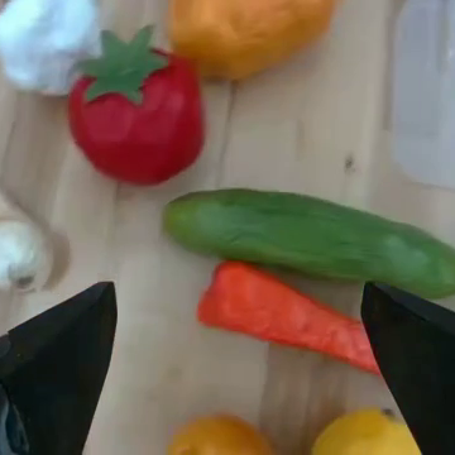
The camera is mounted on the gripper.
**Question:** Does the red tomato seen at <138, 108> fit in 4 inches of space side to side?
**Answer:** Yep.

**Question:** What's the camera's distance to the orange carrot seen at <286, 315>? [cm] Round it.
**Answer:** The orange carrot seen at <286, 315> sits about 20 centimeters away.

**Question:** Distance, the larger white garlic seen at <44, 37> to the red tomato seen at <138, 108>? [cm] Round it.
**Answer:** Somewhere around 7 centimeters.

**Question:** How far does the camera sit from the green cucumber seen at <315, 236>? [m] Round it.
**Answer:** Roughly 0.20 meters.

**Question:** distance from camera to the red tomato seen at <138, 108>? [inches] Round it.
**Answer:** Roughly 7 inches.

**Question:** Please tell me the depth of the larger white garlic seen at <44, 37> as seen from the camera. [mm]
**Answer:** 200 millimeters, roughly.

